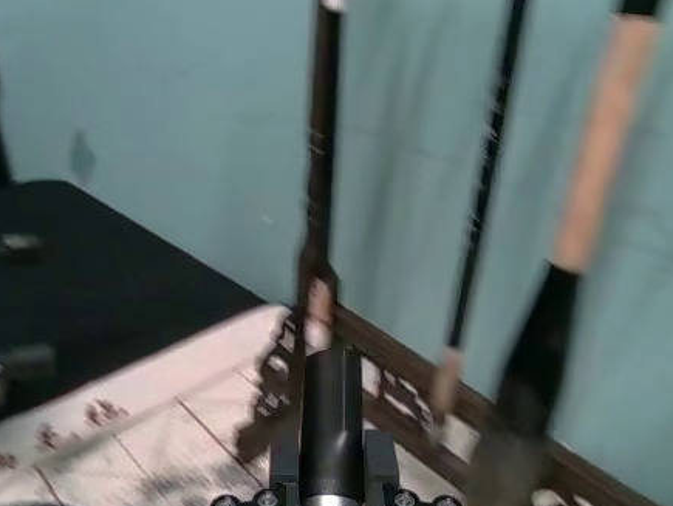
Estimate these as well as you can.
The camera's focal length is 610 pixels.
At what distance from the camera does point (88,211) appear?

35.7 in.

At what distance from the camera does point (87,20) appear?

35.9 in.

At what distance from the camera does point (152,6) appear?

30.9 in.

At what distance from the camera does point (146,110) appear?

34.2 in.

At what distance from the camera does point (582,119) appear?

18.0 in.

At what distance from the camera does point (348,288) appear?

27.7 in.

